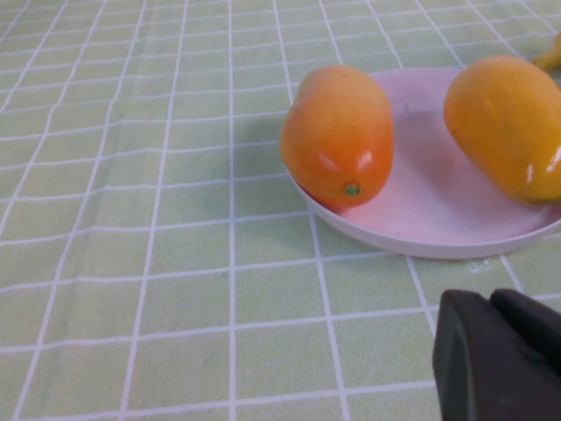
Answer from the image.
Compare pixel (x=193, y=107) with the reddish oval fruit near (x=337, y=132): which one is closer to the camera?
reddish oval fruit near (x=337, y=132)

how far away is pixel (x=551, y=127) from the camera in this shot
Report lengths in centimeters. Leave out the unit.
27.4

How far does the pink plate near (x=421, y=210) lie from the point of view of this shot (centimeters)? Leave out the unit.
31.2

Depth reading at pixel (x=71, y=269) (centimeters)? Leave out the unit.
30.2

